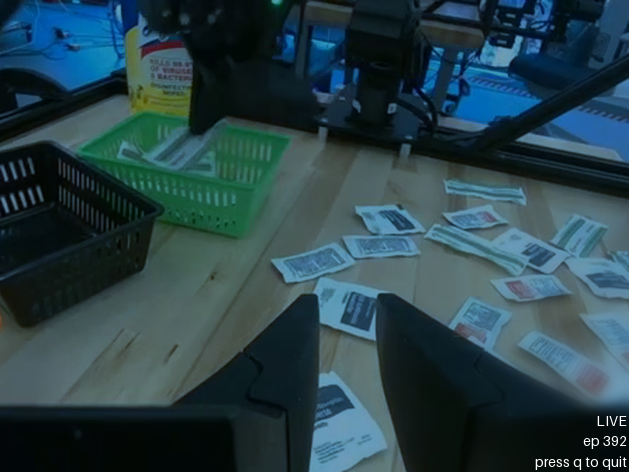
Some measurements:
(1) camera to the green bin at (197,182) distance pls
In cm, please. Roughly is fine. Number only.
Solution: 35
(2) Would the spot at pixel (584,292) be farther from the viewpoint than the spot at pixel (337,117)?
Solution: no
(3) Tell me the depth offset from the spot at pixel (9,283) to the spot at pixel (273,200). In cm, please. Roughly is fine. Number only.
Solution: 21
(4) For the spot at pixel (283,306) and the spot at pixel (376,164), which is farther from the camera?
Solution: spot at pixel (376,164)
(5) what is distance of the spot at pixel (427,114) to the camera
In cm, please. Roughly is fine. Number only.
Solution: 61
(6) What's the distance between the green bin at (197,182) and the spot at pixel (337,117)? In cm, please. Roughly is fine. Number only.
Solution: 30
